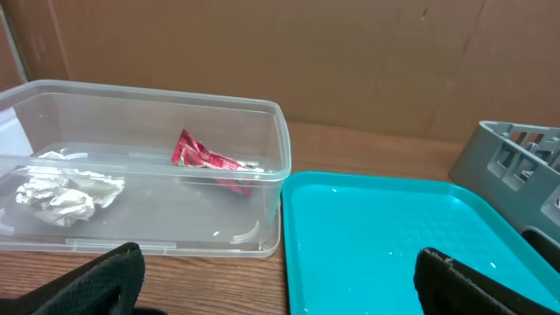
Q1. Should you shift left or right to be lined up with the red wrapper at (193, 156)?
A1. Left.

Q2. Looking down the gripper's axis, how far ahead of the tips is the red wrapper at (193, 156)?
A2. 28.0 cm.

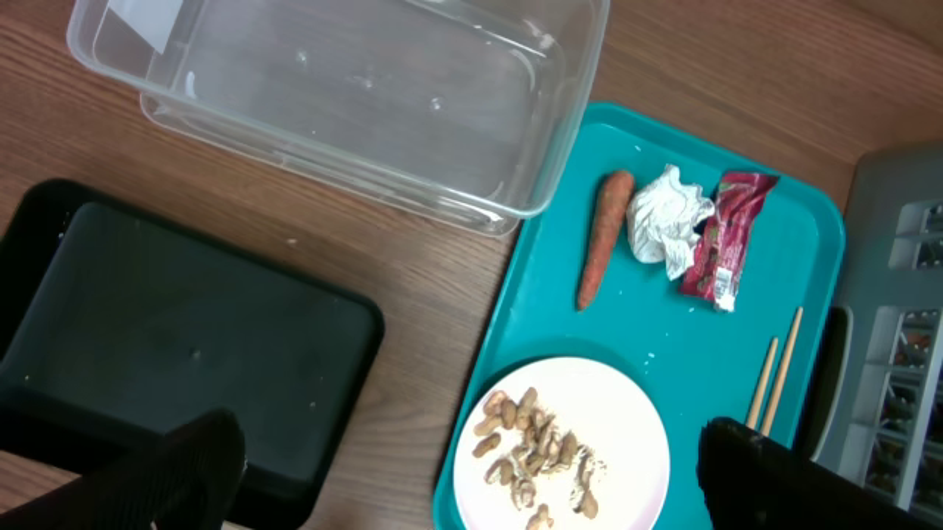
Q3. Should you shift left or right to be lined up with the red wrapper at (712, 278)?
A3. Right.

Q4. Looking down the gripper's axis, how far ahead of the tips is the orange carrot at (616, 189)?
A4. 32.6 cm.

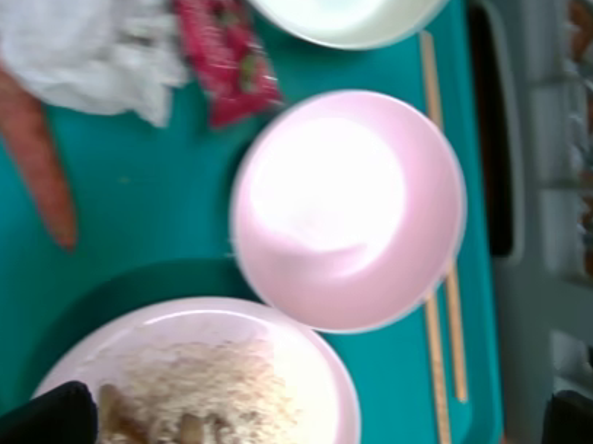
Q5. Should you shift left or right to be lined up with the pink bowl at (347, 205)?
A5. Right.

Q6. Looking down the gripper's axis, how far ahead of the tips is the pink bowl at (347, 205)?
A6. 18.3 cm.

